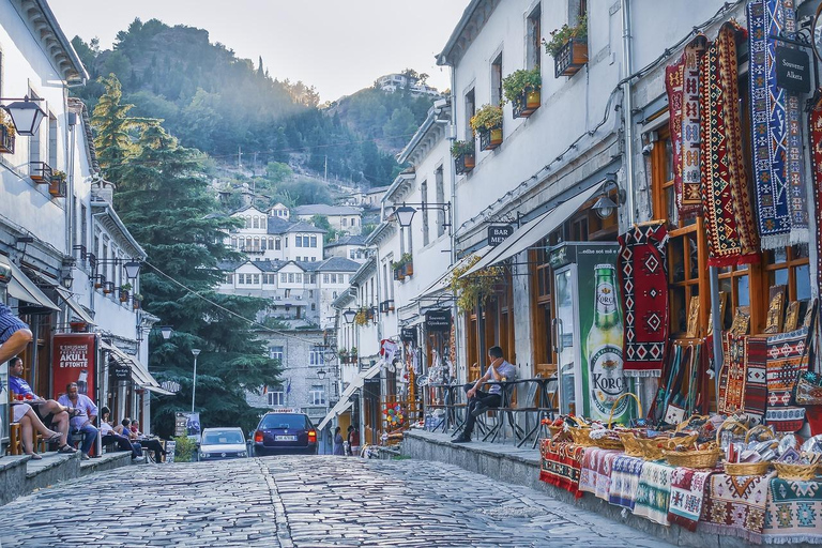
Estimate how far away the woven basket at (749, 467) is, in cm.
676.6
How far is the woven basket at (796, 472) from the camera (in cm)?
645.3
